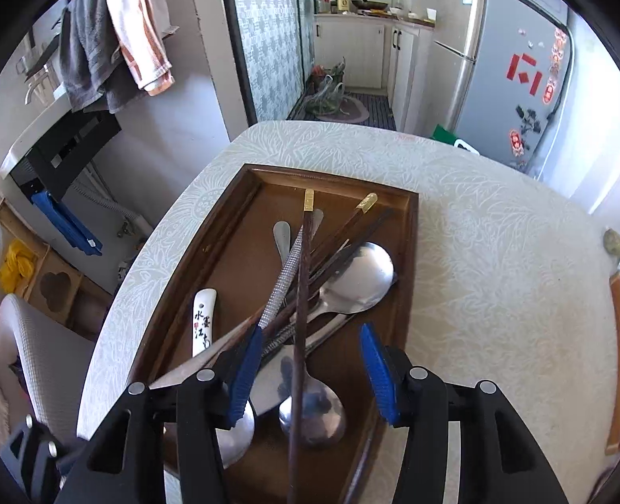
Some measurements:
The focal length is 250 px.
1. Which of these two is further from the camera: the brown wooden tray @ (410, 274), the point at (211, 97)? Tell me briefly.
Looks like the point at (211, 97).
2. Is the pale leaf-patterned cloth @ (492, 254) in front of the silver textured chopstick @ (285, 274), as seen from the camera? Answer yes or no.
No
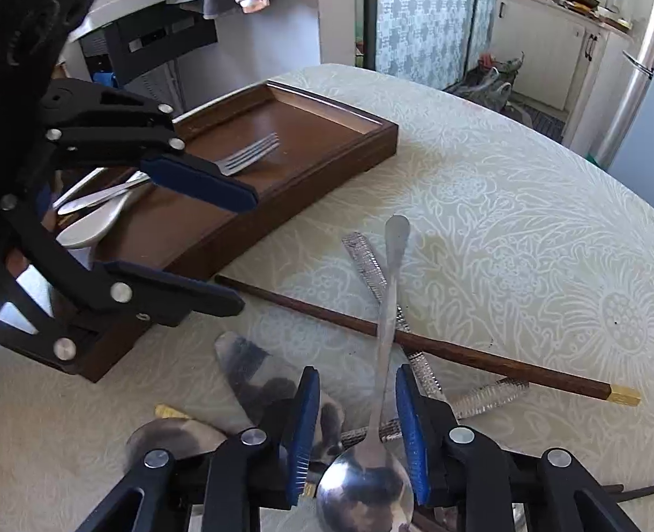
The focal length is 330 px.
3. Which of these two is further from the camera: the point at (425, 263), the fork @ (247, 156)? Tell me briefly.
Looks like the fork @ (247, 156).
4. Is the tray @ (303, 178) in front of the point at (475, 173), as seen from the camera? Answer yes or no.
Yes
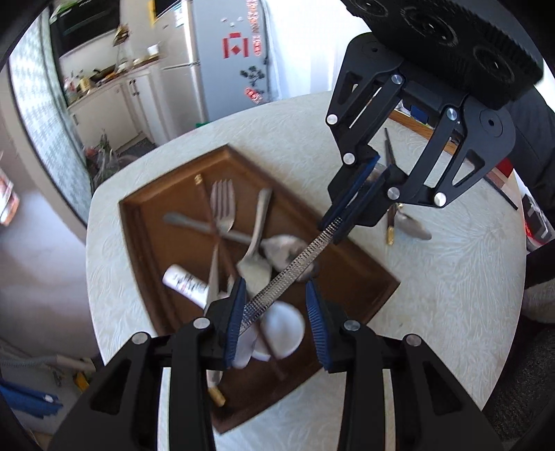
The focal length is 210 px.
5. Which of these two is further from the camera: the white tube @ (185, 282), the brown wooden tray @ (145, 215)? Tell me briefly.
Looks like the brown wooden tray.
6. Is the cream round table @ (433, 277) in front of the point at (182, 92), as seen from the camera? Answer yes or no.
Yes
